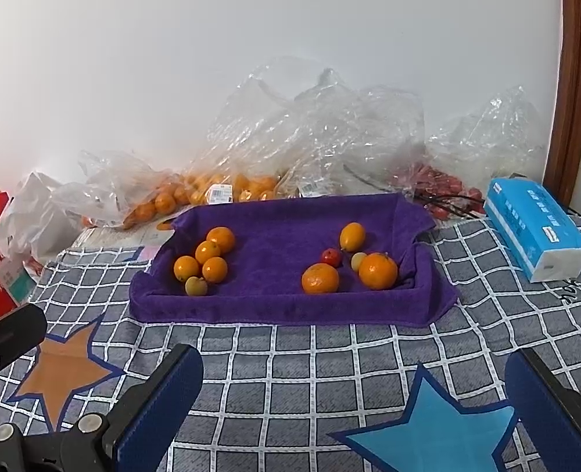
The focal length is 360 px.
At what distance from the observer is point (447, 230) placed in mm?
467

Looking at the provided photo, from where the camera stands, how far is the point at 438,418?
0.851ft

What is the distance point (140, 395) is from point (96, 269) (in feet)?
1.736

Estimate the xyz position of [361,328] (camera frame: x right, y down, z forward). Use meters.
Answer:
(0.072, 0.097, 0.362)

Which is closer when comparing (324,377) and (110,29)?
(324,377)

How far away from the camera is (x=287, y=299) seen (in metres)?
0.371

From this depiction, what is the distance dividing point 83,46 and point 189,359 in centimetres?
74.1

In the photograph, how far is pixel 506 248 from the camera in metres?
0.401

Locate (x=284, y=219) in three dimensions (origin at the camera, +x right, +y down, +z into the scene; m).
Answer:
(-0.008, -0.025, 0.540)

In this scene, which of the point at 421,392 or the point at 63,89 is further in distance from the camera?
the point at 63,89

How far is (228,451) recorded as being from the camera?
0.862 feet

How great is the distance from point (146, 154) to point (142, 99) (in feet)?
0.383

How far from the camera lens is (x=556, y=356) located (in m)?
0.268

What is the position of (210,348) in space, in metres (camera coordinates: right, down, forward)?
(-0.091, 0.121, 0.375)

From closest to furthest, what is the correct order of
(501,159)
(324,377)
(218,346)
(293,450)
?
(293,450), (324,377), (218,346), (501,159)

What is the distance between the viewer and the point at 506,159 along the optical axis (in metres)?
0.521

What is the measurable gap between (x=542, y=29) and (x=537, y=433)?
0.700m

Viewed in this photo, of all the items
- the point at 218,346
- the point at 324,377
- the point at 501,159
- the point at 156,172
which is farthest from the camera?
the point at 156,172

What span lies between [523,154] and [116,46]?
2.511 ft

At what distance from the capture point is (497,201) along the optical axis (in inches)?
16.97

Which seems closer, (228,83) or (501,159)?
(501,159)

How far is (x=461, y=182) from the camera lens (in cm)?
52.7

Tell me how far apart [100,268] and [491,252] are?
1.906 ft
